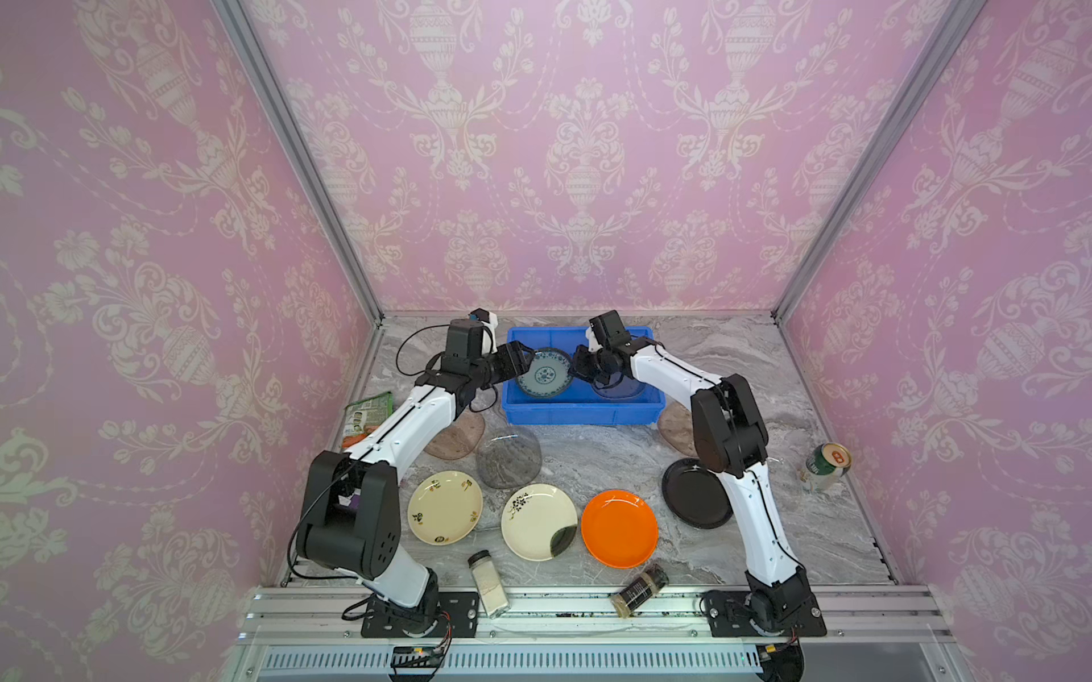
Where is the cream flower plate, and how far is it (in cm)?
(448, 503), 86.9 cm
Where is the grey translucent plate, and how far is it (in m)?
(509, 456), 0.956 m
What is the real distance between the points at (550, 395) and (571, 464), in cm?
17.0
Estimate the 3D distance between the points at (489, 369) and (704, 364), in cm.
63.4
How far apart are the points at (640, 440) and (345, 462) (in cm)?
66.3
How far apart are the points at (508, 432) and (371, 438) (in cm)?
49.9
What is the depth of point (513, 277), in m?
1.18
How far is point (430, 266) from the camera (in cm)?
114.9
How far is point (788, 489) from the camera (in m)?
0.90
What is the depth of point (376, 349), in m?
1.19
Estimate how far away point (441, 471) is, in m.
0.93
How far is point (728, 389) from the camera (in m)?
0.65
